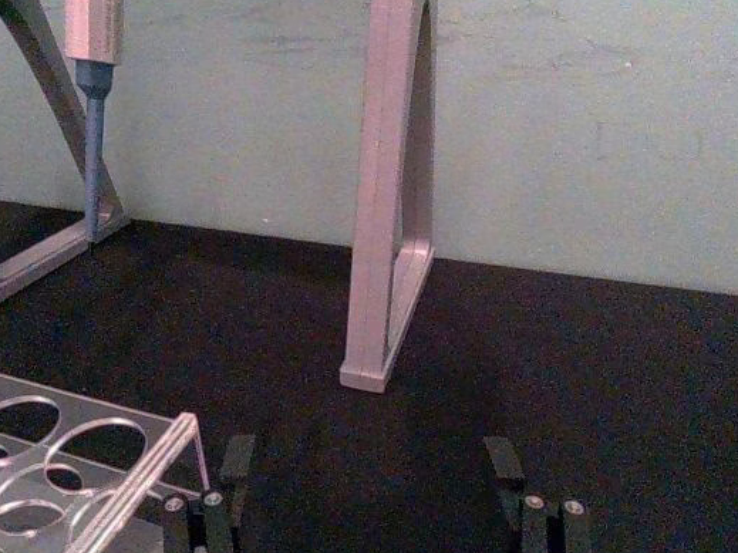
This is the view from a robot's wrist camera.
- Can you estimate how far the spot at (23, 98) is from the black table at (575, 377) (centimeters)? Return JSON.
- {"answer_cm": 50.9}
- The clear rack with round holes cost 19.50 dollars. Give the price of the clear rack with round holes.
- 19.50 dollars
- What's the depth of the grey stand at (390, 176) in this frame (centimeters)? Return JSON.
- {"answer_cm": 27.4}
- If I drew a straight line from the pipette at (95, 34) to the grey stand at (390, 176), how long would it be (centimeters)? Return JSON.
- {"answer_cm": 16.5}
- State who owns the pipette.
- Can't tell from the photo.
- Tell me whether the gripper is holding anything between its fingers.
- No, it's empty.
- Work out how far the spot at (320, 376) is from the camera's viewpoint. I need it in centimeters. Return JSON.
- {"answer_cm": 31.9}
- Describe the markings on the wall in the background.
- The pale wall has faint, dark scuffs and scratch-like lines on it.
